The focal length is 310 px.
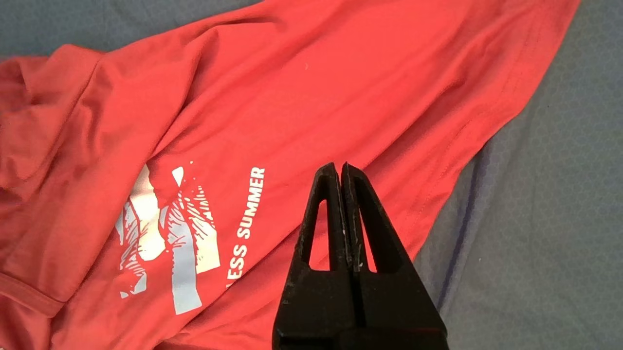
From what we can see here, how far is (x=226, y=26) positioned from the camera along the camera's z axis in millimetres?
248

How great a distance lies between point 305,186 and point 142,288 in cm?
16.7

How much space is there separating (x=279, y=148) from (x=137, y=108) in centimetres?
12.2

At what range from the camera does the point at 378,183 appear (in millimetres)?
246

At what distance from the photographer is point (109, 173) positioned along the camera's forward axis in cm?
26.1

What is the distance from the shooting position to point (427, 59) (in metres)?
0.24

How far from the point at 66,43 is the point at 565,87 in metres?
0.42

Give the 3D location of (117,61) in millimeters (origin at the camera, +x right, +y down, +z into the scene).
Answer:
(-159, -94, 254)

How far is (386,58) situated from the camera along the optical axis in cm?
24.6

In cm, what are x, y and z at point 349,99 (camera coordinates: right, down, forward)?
(2.9, -6.2, 25.1)

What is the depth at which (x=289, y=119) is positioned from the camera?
255 mm

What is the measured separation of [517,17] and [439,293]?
0.739 feet

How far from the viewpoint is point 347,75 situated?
24.9 centimetres

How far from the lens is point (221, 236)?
0.861 ft
